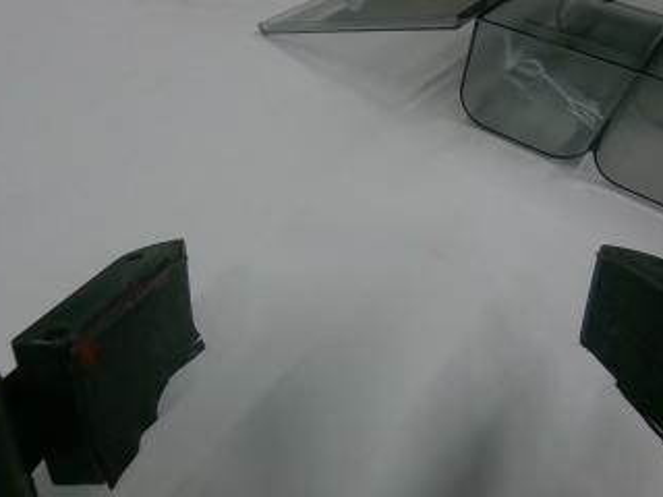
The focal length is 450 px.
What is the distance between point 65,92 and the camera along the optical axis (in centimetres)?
21.3

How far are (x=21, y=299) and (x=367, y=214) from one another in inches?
4.47

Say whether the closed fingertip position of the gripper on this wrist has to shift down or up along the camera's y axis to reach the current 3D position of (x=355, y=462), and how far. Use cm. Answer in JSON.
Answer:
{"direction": "down", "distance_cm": 4.5}

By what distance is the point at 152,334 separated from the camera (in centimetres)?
8.1

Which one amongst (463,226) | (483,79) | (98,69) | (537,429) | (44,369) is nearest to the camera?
(44,369)

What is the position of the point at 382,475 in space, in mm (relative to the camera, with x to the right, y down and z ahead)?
(12, 55, 108)

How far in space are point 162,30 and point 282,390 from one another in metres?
0.225

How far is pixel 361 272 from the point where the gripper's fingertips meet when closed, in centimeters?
3.4

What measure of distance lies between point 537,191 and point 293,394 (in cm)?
12.2

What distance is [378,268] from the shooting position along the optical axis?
0.148 m

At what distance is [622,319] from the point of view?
7.5 centimetres

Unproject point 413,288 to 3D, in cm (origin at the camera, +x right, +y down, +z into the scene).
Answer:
(2.6, 1.3, 14.3)

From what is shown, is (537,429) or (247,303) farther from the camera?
(247,303)

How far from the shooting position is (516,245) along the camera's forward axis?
15.6cm

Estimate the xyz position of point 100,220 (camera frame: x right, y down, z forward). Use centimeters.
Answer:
(-8.1, -1.0, 16.0)

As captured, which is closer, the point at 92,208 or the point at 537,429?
the point at 537,429

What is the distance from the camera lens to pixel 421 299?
0.141 meters

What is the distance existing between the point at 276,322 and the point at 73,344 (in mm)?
76

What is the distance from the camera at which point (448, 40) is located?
0.256 m

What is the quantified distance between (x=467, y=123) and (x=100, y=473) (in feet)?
0.619

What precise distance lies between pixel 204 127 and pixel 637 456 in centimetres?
19.0

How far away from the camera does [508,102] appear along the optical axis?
184 millimetres

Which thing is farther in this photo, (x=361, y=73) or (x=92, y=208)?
(x=361, y=73)

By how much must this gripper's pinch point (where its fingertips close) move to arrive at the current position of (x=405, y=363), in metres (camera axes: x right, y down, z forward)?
(0.008, 0.025, 0.014)

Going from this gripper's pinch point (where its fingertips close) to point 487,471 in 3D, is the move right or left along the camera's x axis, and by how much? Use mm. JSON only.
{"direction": "right", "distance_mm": 25}

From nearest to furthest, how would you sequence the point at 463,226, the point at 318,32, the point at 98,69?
1. the point at 463,226
2. the point at 98,69
3. the point at 318,32

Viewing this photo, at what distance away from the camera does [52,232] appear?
15.6cm
